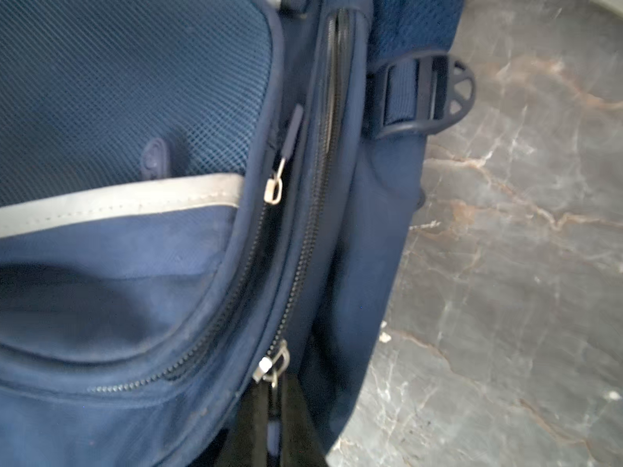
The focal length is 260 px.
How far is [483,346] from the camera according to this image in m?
0.152

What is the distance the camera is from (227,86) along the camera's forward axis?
8.9cm

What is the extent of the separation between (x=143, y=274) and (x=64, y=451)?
0.069 m

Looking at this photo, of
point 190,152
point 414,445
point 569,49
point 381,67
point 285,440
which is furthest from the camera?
point 569,49

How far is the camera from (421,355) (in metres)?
0.151

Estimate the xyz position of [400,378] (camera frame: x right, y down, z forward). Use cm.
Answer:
(4.6, 7.3, 15.0)

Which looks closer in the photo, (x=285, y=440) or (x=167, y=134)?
(x=285, y=440)

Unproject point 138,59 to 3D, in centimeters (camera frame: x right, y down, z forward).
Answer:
(-6.9, -6.5, 9.4)

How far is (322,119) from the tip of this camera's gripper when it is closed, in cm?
9.1

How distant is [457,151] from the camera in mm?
162

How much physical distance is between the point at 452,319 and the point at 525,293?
39 mm

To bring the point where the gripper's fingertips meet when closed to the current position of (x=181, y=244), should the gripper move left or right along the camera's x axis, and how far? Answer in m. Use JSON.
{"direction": "left", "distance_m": 0.025}

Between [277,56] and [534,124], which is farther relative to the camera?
[534,124]

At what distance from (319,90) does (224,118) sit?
3.8 cm

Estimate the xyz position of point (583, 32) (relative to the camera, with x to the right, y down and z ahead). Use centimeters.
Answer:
(14.8, -10.5, 17.0)

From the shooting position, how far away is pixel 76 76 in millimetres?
95

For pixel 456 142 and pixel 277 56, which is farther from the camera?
pixel 456 142

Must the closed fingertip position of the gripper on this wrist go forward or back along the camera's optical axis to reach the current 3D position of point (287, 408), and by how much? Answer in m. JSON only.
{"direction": "back", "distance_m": 0.022}

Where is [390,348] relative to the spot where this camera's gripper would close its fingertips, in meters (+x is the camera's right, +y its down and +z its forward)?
(0.057, 0.009, 0.058)

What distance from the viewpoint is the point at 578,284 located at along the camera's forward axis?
15.6 cm

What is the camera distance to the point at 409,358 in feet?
0.495

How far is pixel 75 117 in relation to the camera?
93 mm

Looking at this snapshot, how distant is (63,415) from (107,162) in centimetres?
8.4

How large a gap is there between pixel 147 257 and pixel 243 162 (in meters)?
0.041

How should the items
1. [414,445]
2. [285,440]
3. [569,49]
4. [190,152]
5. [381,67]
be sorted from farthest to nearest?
1. [569,49]
2. [414,445]
3. [381,67]
4. [190,152]
5. [285,440]

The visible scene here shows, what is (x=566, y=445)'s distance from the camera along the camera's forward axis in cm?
14.8

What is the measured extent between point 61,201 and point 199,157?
0.045 metres
